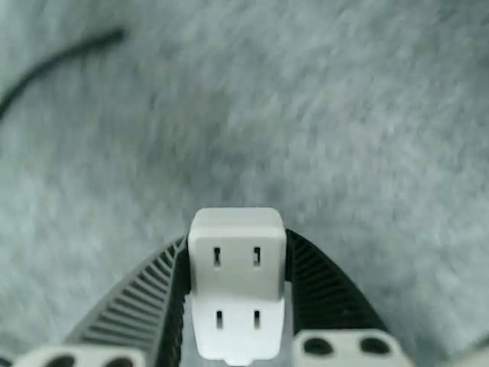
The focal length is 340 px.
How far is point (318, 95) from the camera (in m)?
0.148
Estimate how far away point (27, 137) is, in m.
0.162
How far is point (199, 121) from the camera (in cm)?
15.5
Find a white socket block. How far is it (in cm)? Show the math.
Location: (237, 244)
Opposite edges: (192, 286), (283, 286)
Apparent span = 283 - 192 = 91 px
True span ≈ 3.0 cm
Depth = focal length × true span / apparent span = 340 × 3.0 / 91 = 11.2 cm
